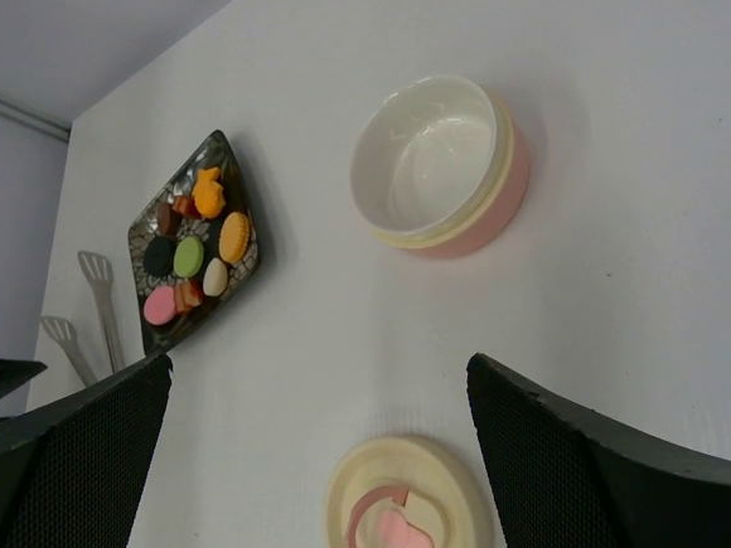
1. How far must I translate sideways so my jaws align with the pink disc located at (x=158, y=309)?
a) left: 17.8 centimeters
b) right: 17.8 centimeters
a) left: 17.8 centimeters
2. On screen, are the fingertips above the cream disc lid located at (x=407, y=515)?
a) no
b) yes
b) yes
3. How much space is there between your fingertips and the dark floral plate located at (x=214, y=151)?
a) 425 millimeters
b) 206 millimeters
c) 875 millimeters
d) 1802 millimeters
a) 425 millimeters
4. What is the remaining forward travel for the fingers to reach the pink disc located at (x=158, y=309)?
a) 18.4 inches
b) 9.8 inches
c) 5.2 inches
b) 9.8 inches
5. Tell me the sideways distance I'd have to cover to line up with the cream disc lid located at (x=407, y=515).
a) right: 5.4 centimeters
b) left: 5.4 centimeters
a) right: 5.4 centimeters
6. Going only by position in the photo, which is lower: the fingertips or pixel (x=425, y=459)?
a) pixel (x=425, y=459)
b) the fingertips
a) pixel (x=425, y=459)
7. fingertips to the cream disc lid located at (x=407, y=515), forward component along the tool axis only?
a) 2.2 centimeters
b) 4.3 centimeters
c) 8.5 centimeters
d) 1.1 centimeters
d) 1.1 centimeters
